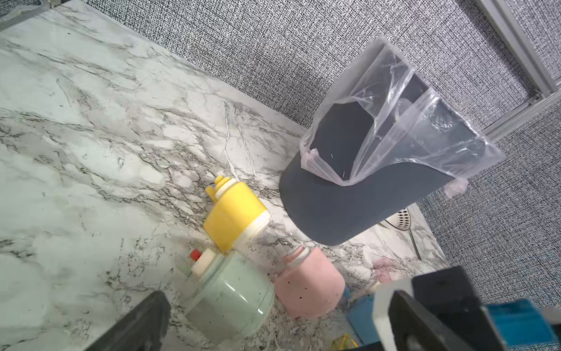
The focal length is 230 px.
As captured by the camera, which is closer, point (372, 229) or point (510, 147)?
point (372, 229)

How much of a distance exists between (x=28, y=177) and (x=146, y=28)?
41.8 cm

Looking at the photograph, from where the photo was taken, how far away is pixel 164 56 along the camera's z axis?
47.9 cm

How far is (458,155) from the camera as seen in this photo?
0.259 metres

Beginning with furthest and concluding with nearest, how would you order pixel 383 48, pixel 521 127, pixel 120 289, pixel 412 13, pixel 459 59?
pixel 521 127
pixel 459 59
pixel 412 13
pixel 383 48
pixel 120 289

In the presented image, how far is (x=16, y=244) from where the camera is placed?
7.67 inches

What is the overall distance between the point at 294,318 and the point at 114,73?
1.490 ft

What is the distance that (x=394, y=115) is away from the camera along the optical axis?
0.864ft

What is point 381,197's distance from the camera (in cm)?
31.5

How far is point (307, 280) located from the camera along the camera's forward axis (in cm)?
27.3

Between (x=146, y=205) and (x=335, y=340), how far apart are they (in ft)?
1.008

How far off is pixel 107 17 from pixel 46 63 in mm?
205

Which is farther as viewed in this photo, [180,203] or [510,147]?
[510,147]

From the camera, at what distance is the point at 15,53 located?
0.949ft

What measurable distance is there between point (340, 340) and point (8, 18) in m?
0.632

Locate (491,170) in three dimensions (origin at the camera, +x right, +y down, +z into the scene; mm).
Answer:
(671, -17, 744)

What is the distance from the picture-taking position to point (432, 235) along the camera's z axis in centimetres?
74.8

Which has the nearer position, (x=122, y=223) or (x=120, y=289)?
(x=120, y=289)

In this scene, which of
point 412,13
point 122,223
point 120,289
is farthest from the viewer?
point 412,13

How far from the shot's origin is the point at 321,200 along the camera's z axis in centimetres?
36.3

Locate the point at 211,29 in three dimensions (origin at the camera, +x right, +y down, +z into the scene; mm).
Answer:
(-161, -318, 520)

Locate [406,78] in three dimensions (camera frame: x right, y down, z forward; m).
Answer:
(0.137, -0.099, 0.252)

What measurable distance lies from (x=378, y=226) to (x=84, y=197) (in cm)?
57.7
